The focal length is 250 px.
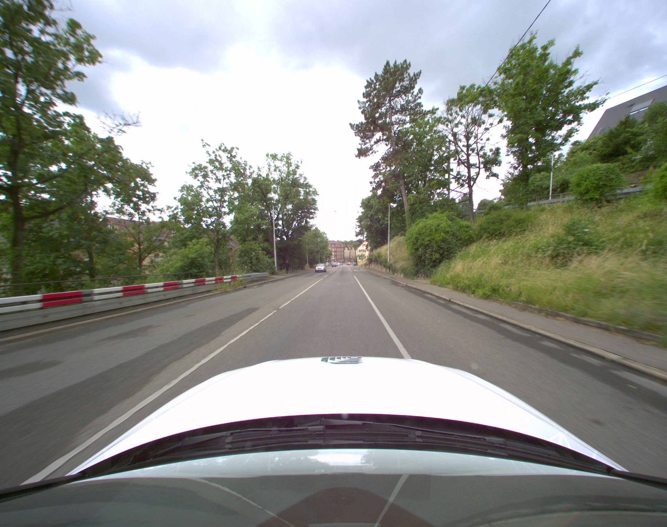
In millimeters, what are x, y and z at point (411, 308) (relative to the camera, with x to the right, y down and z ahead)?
(2383, 1501, 8131)

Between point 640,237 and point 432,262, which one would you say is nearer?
point 640,237

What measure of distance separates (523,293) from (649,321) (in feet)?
9.96

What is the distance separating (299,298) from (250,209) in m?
18.4

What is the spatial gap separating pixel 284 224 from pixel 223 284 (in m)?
28.8

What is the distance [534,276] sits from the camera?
348 inches

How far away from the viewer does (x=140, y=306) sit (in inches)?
346

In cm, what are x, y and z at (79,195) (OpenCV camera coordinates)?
(-990, -250, 955)

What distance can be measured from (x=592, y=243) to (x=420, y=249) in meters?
9.77

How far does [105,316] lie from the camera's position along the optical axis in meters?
7.08

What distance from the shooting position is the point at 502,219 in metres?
18.6

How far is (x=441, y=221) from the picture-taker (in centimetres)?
1896

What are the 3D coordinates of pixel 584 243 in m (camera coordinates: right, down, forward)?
(11.09, -0.84, 11.25)

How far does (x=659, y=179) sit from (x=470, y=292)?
1041 cm

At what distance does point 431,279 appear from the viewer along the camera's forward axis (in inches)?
639

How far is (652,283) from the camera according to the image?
6058 millimetres

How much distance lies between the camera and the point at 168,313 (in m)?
7.93

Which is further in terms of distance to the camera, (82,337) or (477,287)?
(477,287)

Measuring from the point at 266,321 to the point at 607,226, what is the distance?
1527 centimetres

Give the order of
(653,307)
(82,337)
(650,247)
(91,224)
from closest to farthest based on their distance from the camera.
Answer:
(653,307), (82,337), (650,247), (91,224)

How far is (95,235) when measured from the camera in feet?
64.5

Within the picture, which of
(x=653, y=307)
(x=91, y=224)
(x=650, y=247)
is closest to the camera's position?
(x=653, y=307)

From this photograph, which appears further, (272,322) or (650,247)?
(650,247)
